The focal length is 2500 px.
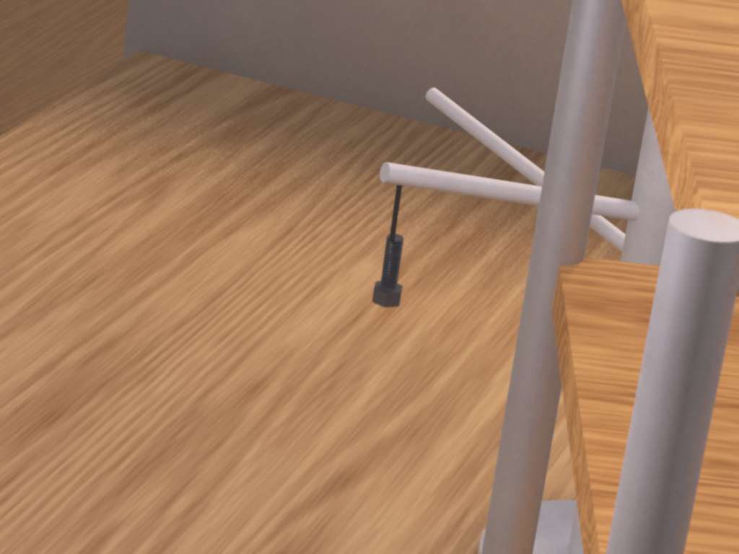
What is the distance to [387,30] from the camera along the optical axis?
70.25 inches

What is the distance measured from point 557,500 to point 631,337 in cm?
45.3

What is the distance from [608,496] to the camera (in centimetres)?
74.1

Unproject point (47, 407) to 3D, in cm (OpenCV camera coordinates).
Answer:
(-17.2, 7.0, 133.9)

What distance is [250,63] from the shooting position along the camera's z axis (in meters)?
1.833

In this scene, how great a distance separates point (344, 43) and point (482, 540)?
636 mm

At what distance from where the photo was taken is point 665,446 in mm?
609

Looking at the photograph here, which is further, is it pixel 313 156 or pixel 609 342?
pixel 313 156

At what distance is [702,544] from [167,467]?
609mm

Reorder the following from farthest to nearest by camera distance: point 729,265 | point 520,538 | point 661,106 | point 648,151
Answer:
point 648,151, point 520,538, point 661,106, point 729,265

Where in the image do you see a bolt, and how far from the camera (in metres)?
(388, 283), 1.123 metres

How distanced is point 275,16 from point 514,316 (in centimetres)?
39.6

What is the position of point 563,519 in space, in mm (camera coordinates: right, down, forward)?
(99, 123, 1270)

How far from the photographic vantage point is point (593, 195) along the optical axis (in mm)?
887

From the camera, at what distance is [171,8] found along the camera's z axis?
1841mm

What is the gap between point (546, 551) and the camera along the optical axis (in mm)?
1238

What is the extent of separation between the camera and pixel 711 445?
780 millimetres

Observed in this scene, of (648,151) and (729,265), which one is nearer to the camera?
(729,265)
